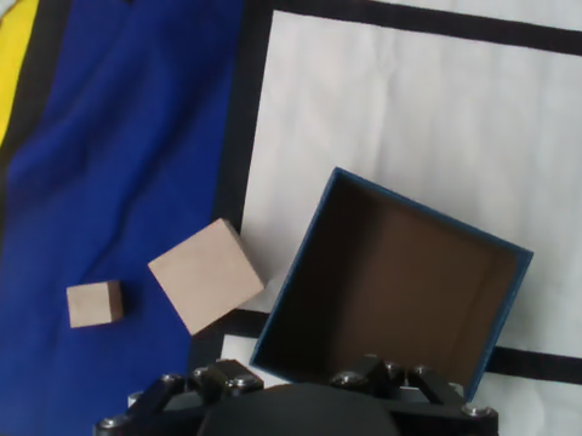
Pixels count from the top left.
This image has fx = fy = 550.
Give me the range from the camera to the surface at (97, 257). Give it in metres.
0.441
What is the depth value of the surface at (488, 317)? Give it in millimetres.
397
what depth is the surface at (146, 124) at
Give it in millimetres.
439
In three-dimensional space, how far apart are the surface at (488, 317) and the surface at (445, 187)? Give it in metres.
0.109
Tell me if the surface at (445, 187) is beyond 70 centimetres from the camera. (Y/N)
N
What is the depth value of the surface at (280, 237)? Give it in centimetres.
44.2
